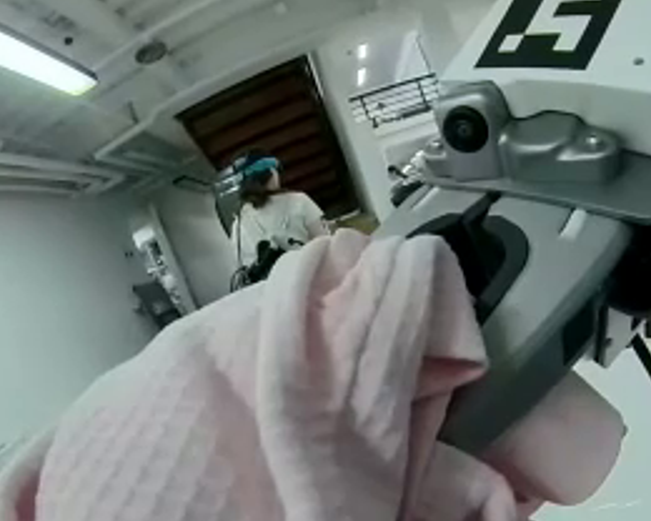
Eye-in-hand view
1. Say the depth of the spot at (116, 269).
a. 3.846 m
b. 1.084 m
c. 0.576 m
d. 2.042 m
a
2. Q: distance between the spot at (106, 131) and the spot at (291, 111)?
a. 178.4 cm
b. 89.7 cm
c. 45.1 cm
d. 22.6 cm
a
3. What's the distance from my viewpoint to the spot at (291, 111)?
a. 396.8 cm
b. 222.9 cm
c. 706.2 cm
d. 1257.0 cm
a
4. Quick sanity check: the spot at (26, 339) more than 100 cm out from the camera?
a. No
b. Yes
b
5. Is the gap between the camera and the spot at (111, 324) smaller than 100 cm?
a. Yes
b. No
b
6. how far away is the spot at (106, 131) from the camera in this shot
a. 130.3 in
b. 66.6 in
a
